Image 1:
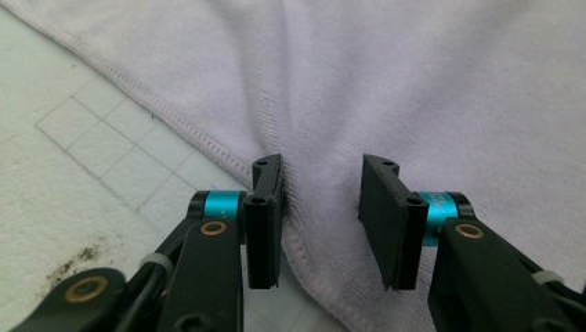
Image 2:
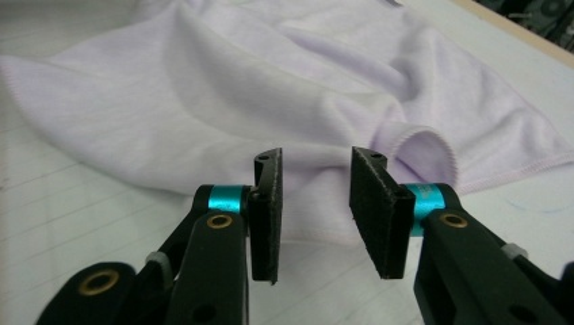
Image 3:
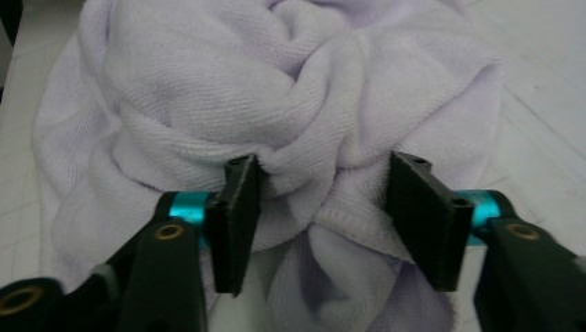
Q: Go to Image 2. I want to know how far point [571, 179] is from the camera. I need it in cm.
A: I'd estimate 22.1cm.
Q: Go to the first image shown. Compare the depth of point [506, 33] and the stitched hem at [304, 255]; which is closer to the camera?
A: The closer one is the stitched hem at [304, 255].
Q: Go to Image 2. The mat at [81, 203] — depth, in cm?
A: It's about 19.0cm away.
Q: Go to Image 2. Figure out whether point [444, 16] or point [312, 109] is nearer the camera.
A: It's point [312, 109].
